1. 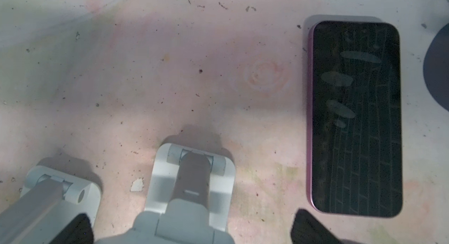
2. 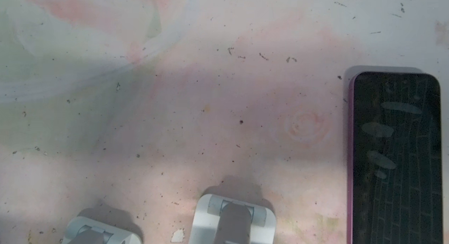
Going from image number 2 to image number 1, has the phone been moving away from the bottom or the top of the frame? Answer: the bottom
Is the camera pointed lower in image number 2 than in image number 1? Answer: no
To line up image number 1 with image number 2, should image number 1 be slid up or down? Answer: down
